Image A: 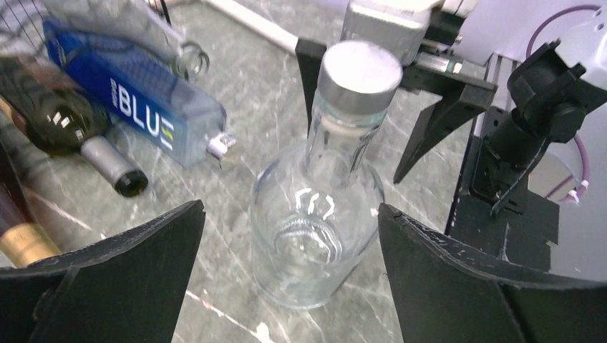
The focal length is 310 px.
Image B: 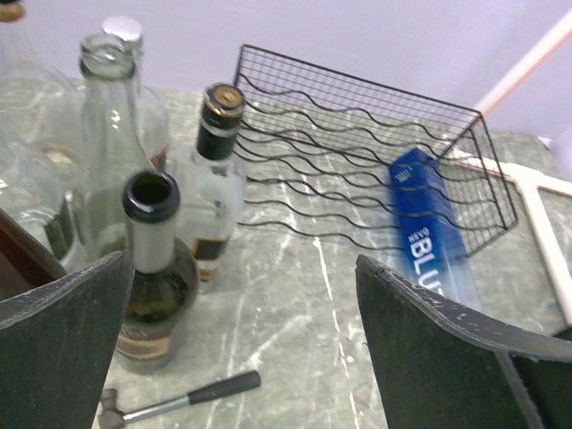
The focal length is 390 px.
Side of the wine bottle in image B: left.
